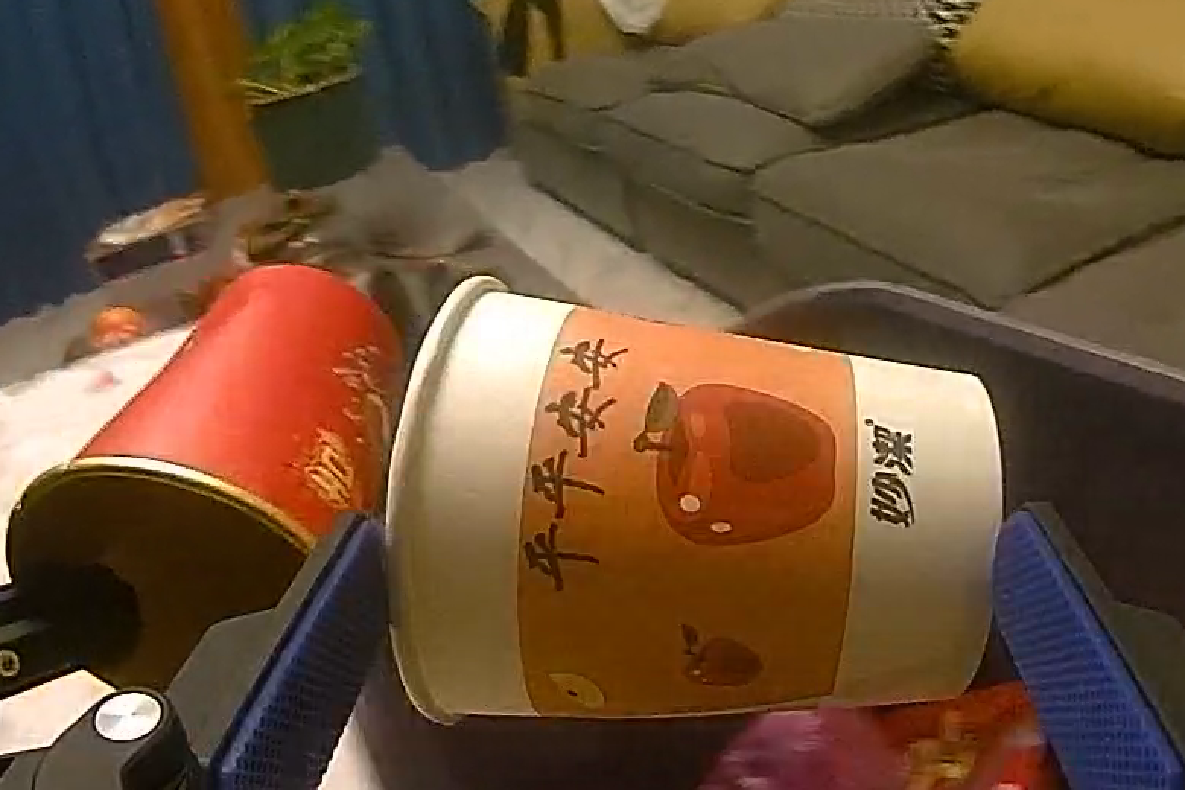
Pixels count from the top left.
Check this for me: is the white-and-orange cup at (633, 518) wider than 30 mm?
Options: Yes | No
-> Yes
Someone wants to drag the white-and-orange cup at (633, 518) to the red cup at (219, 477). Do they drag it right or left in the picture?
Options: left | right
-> left
